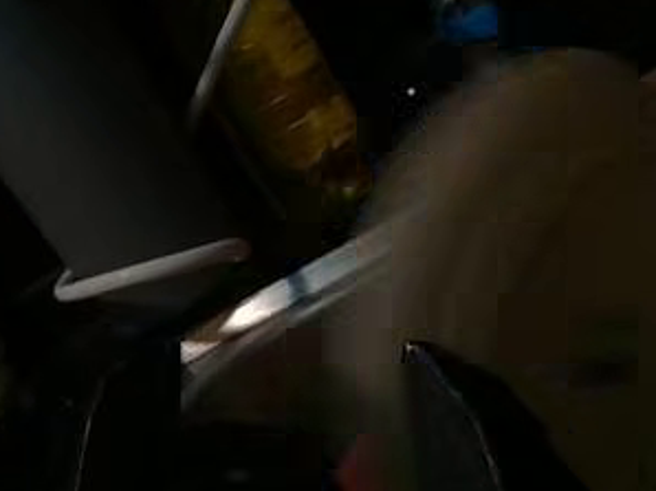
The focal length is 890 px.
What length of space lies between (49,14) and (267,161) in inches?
6.46

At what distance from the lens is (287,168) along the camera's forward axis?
56.8cm

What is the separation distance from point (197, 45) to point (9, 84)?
121mm

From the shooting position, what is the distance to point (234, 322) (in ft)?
1.717

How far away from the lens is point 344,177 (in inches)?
21.94

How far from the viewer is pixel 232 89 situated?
0.549 meters

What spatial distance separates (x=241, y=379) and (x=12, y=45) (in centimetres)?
22.9

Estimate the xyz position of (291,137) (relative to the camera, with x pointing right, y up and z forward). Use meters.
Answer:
(-0.024, 0.068, 0.558)

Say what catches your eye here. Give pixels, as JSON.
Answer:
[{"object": "blurred plate", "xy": [547, 258]}]

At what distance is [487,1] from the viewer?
467 millimetres

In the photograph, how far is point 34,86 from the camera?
1.602 feet

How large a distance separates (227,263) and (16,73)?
16.2 cm

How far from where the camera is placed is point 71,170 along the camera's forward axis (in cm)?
50.1

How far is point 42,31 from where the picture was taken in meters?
0.486

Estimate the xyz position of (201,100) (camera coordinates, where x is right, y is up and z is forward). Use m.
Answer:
(-0.080, 0.090, 0.548)
